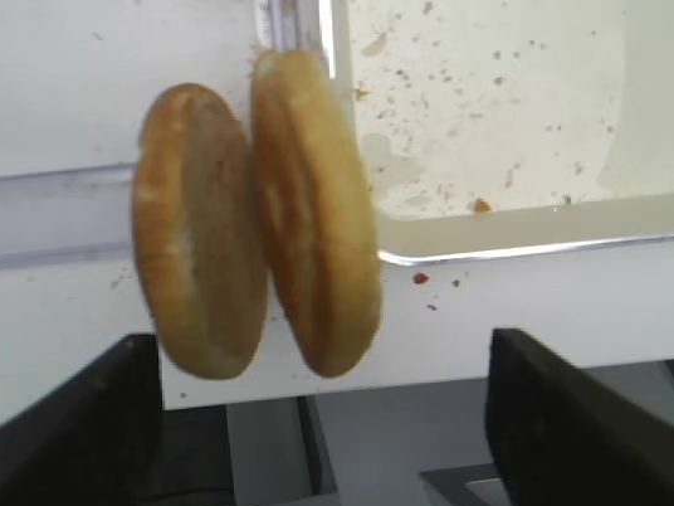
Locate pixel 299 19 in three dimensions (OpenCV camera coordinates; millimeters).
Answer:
(-13, -82, 215)

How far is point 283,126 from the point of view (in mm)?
150

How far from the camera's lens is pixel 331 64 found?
0.206 meters

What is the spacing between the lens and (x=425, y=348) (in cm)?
25.5

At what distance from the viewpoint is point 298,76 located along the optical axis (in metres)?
0.148

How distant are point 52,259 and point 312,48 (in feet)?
0.412

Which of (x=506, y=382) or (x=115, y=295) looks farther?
(x=115, y=295)

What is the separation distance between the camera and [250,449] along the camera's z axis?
26.74 inches

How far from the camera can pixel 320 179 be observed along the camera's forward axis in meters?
0.139

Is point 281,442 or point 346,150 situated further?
point 281,442

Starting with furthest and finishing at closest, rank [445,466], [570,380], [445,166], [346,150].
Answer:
[445,466] > [445,166] > [346,150] > [570,380]

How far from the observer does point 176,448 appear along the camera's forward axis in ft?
3.408

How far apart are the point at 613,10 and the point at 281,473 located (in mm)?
531

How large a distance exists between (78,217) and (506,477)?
0.179m

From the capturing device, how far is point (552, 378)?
96 mm

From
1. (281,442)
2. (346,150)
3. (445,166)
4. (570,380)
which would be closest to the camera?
(570,380)

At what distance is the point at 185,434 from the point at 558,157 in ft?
3.036

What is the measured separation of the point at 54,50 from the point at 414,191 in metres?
0.138

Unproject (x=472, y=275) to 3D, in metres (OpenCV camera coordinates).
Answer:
(0.054, 0.009, 0.247)

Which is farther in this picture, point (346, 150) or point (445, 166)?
point (445, 166)

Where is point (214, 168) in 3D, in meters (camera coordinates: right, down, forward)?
(-0.034, -0.023, 0.168)

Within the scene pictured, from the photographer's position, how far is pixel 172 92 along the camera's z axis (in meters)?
0.159

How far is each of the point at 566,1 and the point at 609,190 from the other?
0.071 meters
